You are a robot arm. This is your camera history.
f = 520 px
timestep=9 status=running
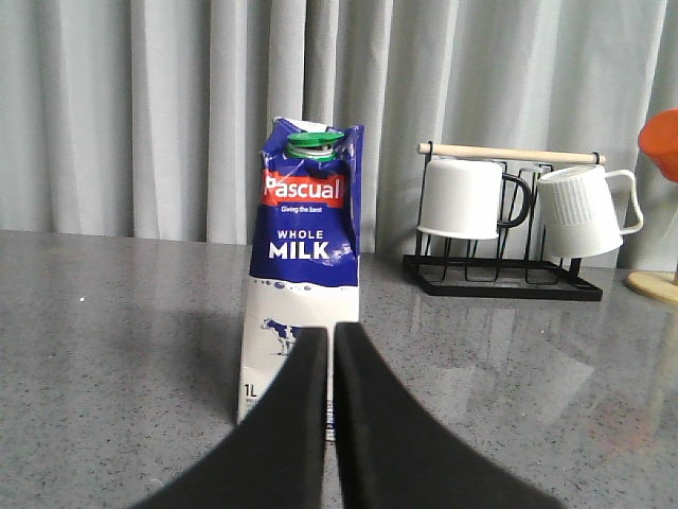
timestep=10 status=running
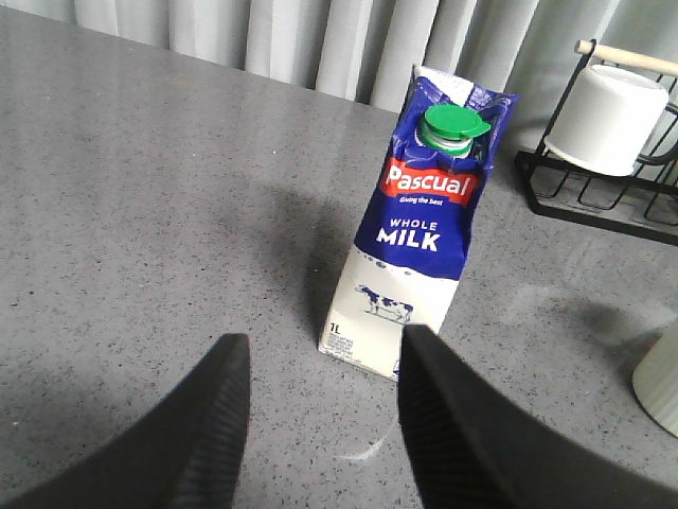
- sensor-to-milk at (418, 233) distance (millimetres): 297
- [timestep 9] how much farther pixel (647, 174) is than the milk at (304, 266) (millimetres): 472
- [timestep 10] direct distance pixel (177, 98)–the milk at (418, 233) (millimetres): 455
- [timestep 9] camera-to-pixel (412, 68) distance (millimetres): 715
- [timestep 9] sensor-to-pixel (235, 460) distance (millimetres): 67
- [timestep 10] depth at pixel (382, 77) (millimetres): 723
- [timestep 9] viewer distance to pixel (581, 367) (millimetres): 472
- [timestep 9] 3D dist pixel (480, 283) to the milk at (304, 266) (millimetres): 412
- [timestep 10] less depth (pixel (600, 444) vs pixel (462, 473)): pixel (462, 473)
